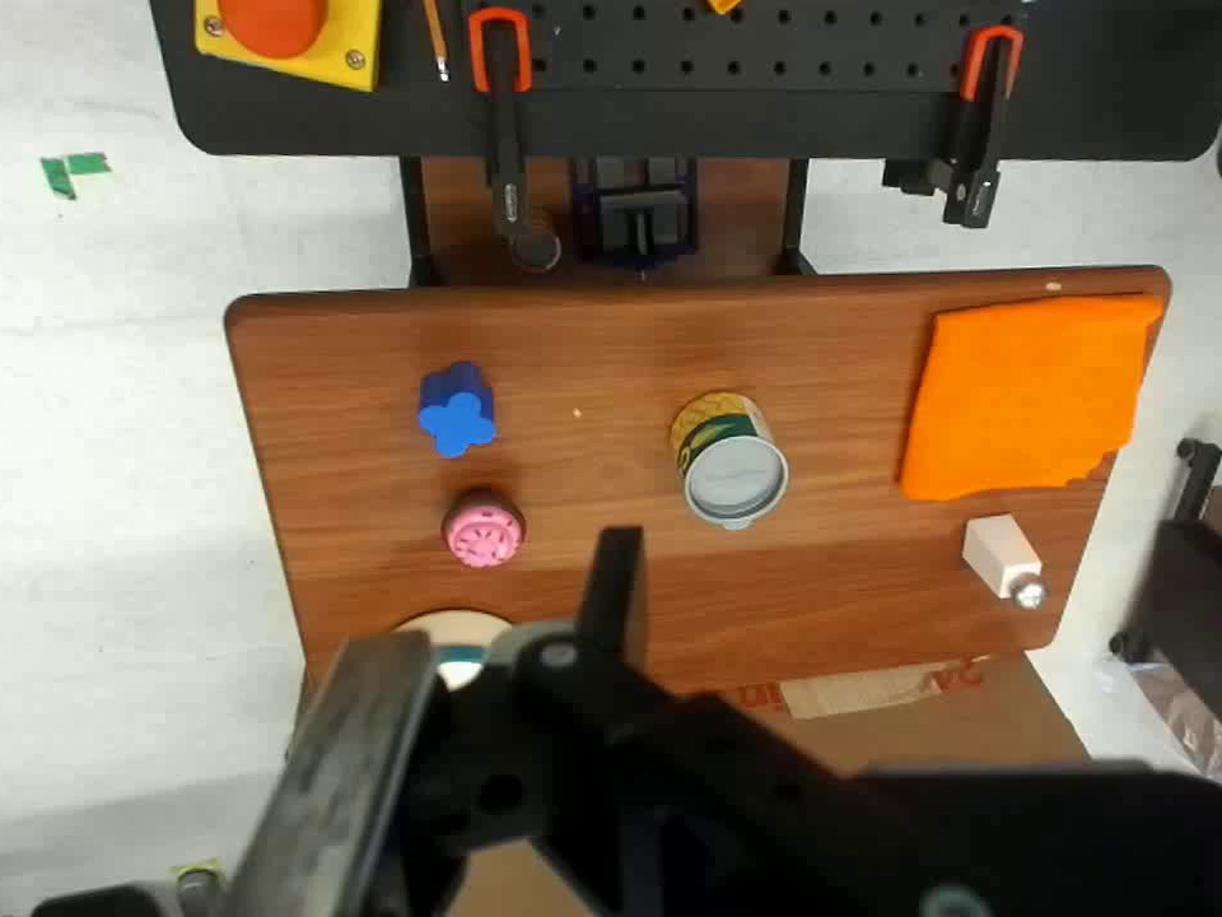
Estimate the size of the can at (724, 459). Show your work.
Real span ≈ 8.8 cm
Edges: (693, 400), (756, 518)
Apparent span = √((756 − 693)² + (518 − 400)²) = 134 px
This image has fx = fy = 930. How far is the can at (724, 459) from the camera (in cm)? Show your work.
Depth = focal length × real span / apparent span = 930 × 8.8 / 134 = 61.1 cm
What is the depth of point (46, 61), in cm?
100.8
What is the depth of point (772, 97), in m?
0.510
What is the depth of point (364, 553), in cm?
60.9
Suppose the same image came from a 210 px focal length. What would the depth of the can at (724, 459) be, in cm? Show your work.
Depth = focal length × real span / apparent span = 210 × 8.8 / 134 = 13.8 cm
